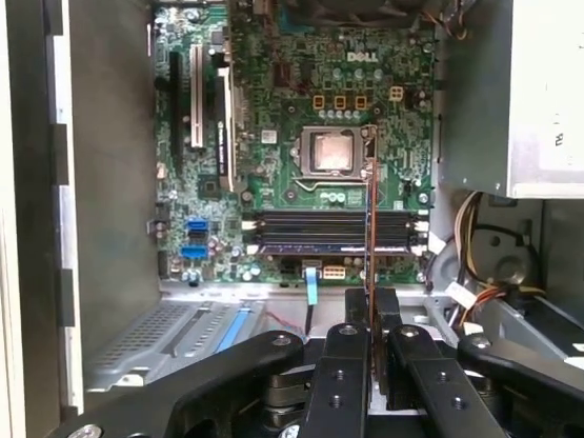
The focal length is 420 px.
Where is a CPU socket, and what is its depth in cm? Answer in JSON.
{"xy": [328, 152], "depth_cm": 36.4}
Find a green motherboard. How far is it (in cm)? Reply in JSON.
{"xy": [311, 86], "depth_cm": 36.4}
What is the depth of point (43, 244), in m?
0.216
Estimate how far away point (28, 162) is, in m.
0.212
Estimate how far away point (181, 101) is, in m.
0.358
